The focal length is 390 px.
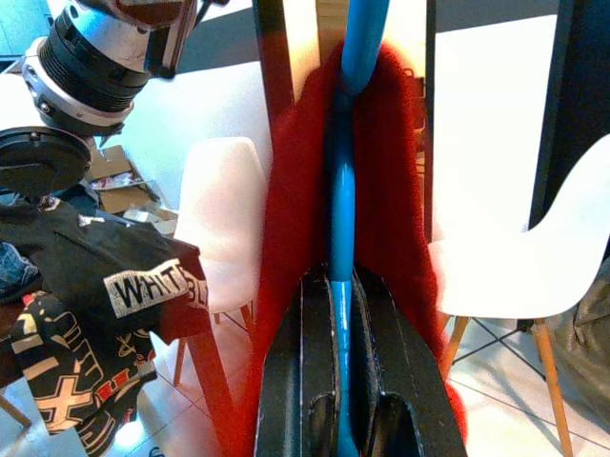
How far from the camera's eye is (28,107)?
9.54 inches

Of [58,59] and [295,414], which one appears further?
[58,59]

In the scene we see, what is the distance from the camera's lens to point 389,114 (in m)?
0.095

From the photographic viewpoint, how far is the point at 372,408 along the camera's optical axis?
0.216 ft

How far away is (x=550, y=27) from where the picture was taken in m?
0.988

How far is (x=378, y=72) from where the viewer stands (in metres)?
0.092

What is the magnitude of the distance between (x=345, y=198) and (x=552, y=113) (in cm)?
119.5

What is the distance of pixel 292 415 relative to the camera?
0.064 m

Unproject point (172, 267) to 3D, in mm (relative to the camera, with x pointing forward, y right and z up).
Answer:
(634, -216, -75)

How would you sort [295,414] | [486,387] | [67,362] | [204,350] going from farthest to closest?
[486,387] → [204,350] → [67,362] → [295,414]

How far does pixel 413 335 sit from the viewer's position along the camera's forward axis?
0.076m

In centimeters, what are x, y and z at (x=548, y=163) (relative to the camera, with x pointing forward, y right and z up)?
(108.4, 69.2, 16.3)

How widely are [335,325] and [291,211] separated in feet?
0.118

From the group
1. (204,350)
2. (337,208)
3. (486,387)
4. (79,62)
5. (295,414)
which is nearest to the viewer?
(295,414)

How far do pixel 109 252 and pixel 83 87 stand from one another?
0.402 m

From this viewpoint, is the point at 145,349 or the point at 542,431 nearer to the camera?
the point at 145,349

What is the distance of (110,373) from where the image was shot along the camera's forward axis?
586 mm

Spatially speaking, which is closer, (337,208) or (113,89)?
(337,208)

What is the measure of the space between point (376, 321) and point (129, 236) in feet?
2.060

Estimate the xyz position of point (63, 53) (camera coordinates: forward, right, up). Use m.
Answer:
(0.226, -0.140, 0.098)

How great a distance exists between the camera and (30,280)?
22.10 inches

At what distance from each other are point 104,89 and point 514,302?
0.909 m

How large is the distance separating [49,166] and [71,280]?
359mm
